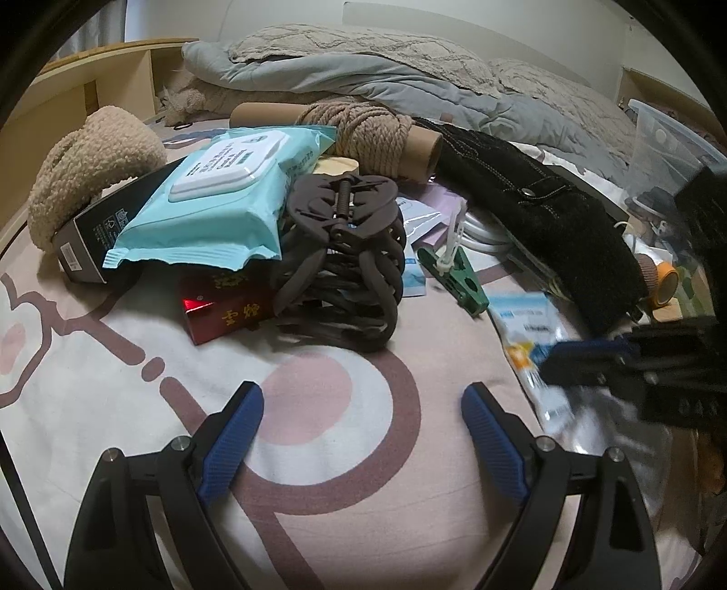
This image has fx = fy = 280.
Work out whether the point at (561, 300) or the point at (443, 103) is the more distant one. point at (443, 103)
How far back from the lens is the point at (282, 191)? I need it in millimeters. 116
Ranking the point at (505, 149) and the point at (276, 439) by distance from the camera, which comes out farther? point at (505, 149)
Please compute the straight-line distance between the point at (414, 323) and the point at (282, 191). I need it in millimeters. 87
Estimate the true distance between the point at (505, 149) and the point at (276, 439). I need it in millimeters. 297
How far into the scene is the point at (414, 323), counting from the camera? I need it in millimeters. 129
